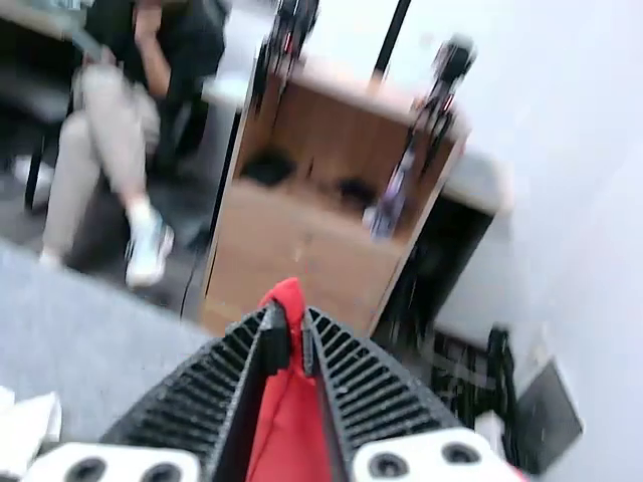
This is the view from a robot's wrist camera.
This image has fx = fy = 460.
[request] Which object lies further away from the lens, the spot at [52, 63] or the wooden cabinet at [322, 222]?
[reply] The spot at [52, 63]
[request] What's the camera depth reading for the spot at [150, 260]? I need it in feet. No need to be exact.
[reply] 5 ft
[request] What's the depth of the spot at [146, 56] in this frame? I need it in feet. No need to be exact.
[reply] 5 ft
